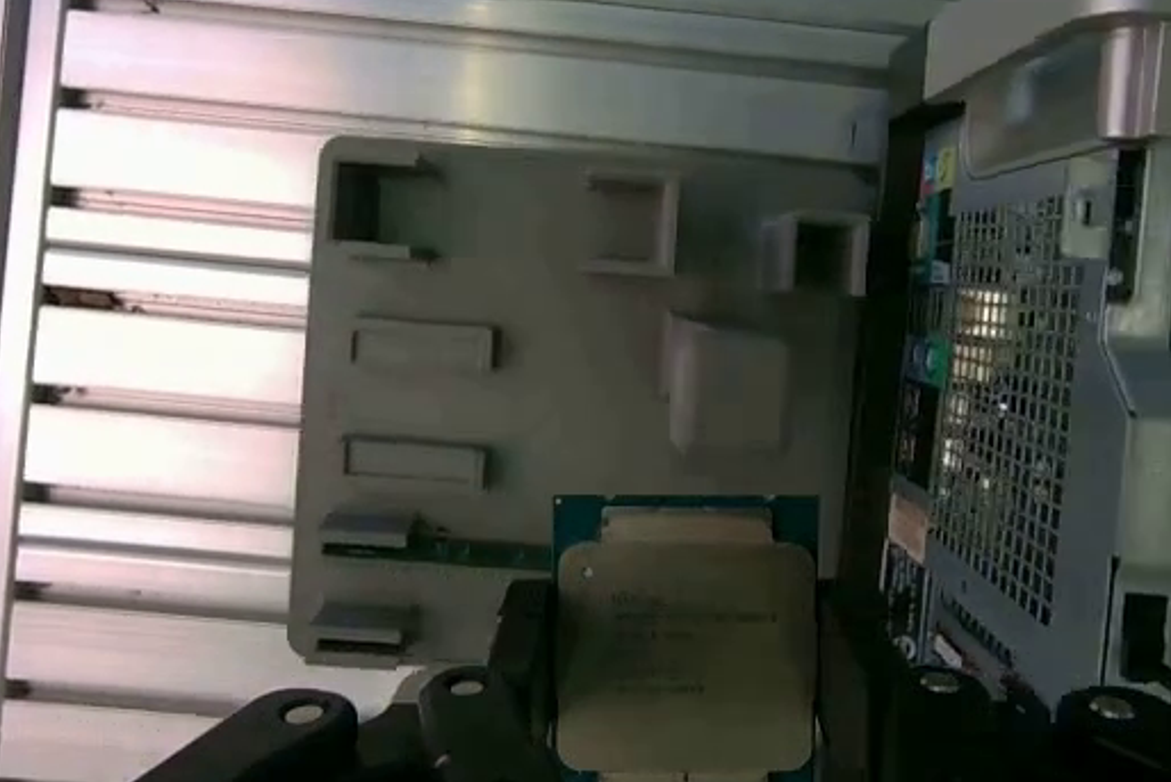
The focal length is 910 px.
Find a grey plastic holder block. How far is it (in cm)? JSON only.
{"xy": [504, 361], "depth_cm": 35.6}
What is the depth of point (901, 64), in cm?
34.3
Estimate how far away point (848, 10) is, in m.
0.366
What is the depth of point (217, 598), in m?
0.360
